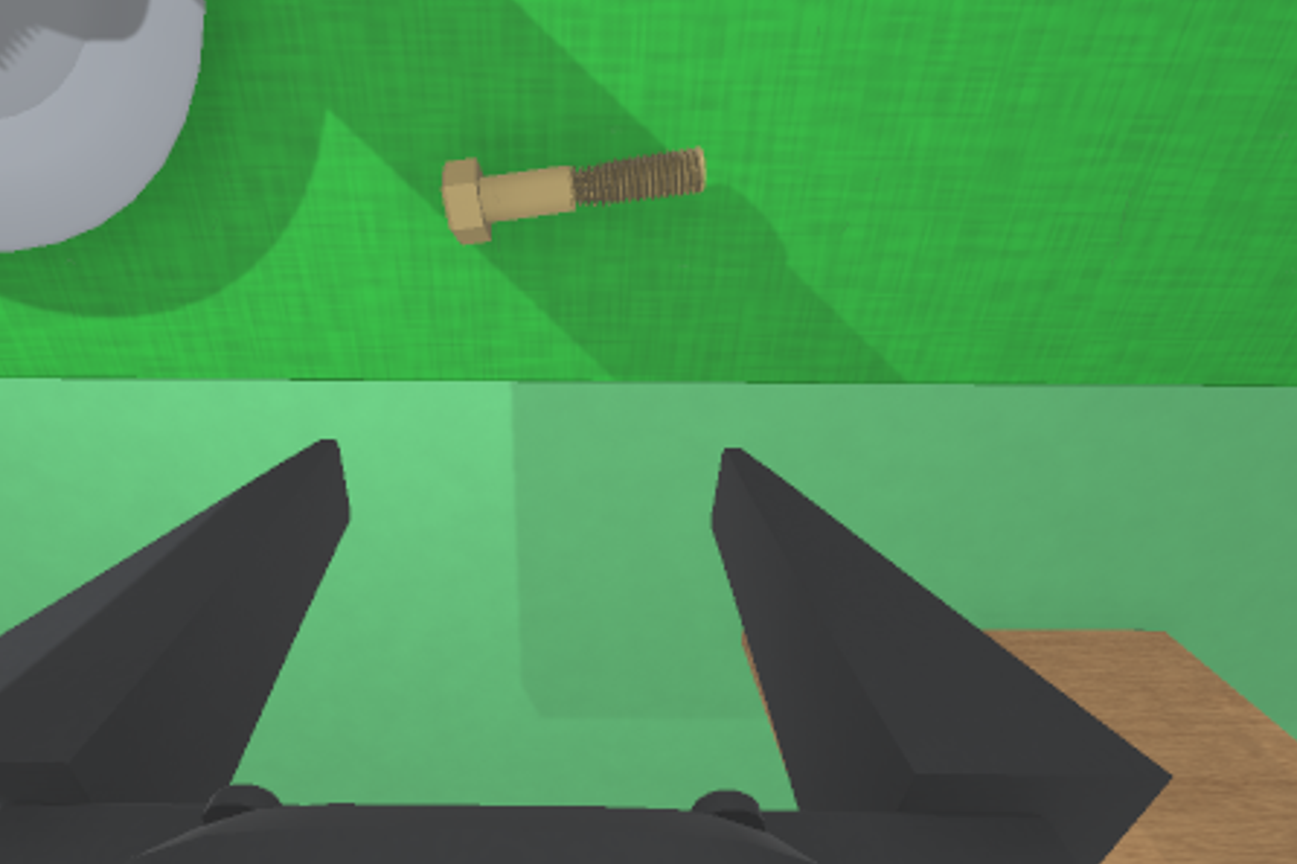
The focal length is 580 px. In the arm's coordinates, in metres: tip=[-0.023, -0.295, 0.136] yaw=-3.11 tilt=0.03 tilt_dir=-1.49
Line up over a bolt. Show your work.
Bolt: at (559, 187)
Going straight down, the gripper lands at: (551, 261)
Error right in the image ~ 0.004 m
Error up in the image ~ 0.037 m
Image right, in the arm's axes = (cos(yaw), sin(yaw)) = (cos(-3.11), sin(-3.11)) = (-1.000, -0.032)
Image up, in the arm's axes = (-sin(yaw), cos(yaw)) = (0.032, -1.000)
Move = error right * image right + error up * image up = 0.004 * (-1.000, -0.032) + 0.037 * (0.032, -1.000) = (-0.003, -0.037) m
Target = tip + move = (-0.023, -0.295) + (-0.003, -0.037) = (-0.026, -0.332) m
Length of the move = sqrt((-0.003)**2 + (-0.037)**2) = 0.037 m
Lined up already (within 0.02 m)? 0.037 >= 0.02, so no
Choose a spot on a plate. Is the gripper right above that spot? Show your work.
Plate: at (1, 39)
Going straight down, the gripper lands at: (551, 261)
Error right in the image ~ -0.233 m
Error up in the image ~ 0.087 m
Image right, in the arm's axes = (cos(yaw), sin(yaw)) = (cos(-3.11), sin(-3.11)) = (-1.000, -0.032)
Image up, in the arm's axes = (-sin(yaw), cos(yaw)) = (0.032, -1.000)
Move = error right * image right + error up * image up = -0.233 * (-1.000, -0.032) + 0.087 * (0.032, -1.000) = (0.236, -0.080) m
Target = tip + move = (-0.023, -0.295) + (0.236, -0.080) = (0.213, -0.375) m
Length of the move = sqrt(0.236**2 + (-0.080)**2) = 0.249 m
Lined up (within 0.02 m)? 0.249 >= 0.02, so no
